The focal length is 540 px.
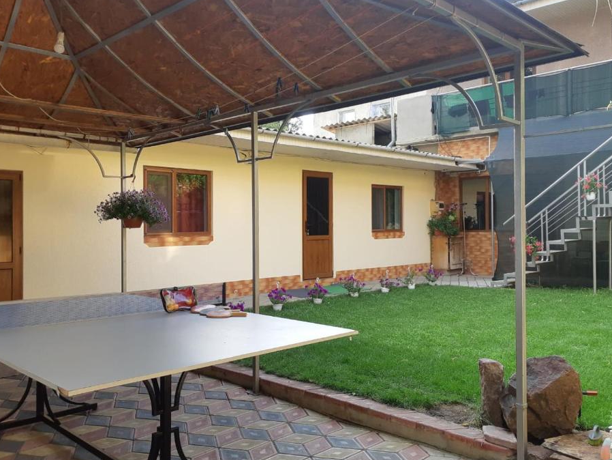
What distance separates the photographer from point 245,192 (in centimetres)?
993

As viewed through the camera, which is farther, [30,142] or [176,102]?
[30,142]

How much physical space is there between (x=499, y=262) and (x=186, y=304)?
26.7ft

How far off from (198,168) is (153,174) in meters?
0.81

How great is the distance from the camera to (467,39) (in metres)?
3.23

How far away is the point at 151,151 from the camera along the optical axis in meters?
8.58

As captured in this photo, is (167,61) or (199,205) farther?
(199,205)

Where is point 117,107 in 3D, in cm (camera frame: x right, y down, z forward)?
(-195, -127, 557)

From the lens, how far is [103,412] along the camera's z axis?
418 centimetres

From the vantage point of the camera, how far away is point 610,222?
32.2 ft

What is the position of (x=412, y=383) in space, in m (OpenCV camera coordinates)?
(0.86, 1.24, 4.37)

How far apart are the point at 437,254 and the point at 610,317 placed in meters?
6.97

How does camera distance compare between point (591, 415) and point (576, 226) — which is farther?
point (576, 226)

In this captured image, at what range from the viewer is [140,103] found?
208 inches

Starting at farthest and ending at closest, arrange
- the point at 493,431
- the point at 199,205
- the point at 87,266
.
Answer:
the point at 199,205 → the point at 87,266 → the point at 493,431

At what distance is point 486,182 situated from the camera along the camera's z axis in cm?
1396

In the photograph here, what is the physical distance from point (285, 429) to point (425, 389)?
3.84 ft

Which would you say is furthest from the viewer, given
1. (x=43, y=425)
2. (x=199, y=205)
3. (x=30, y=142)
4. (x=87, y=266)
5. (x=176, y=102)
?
(x=199, y=205)

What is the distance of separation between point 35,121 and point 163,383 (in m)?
3.36

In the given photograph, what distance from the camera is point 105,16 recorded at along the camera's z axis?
3961 millimetres

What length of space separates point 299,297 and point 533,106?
6.07 meters

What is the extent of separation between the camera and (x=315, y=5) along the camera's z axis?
10.7 ft

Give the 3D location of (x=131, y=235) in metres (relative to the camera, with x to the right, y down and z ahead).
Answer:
(-2.68, 0.08, 8.32)
